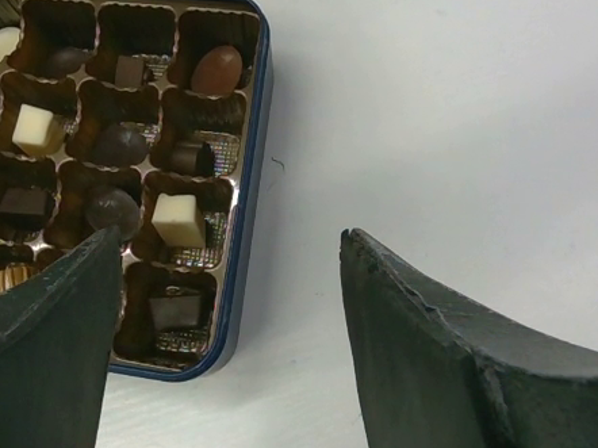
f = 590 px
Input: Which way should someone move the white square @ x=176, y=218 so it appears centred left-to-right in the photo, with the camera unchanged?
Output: right
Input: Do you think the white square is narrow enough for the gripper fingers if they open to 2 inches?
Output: yes
